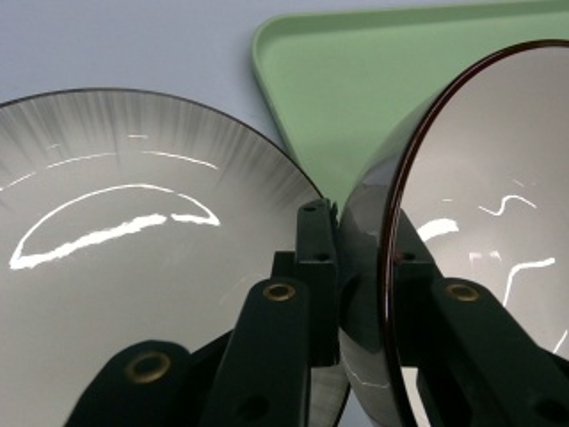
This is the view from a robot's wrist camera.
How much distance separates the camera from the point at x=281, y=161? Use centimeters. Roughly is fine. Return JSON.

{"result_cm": 18}

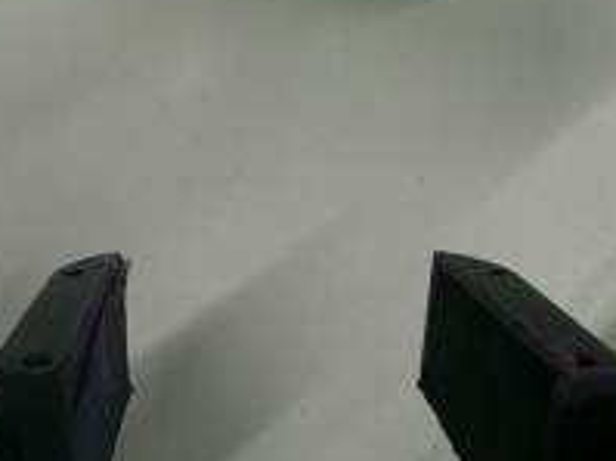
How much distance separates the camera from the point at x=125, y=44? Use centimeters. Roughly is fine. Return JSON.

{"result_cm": 14}

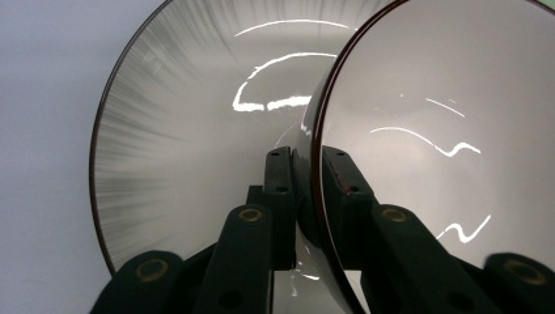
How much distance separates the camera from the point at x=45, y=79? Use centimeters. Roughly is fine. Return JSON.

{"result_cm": 12}

